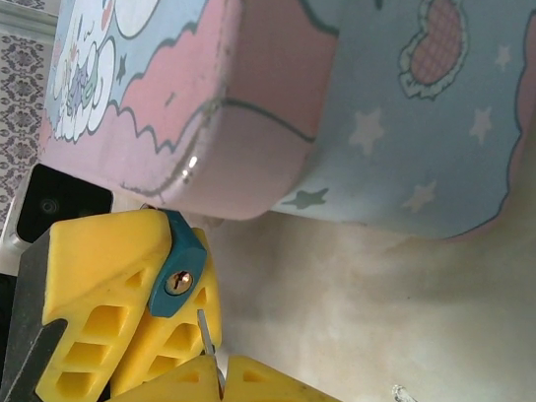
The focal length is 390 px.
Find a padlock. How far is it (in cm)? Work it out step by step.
Location: (177, 259)
Opposite edges: (173, 316), (185, 220)
Size in the image = √((185 - 173)² + (316 - 220)²) = 97 px
Actual size ≈ 2.8 cm
Distance from the camera = focal length · actual size / size in the image = 390 · 2.8 / 97 = 11.3 cm
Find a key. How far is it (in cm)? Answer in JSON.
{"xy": [207, 337], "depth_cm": 12.0}
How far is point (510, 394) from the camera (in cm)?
9.1
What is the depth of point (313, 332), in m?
0.149
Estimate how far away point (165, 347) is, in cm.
11.9
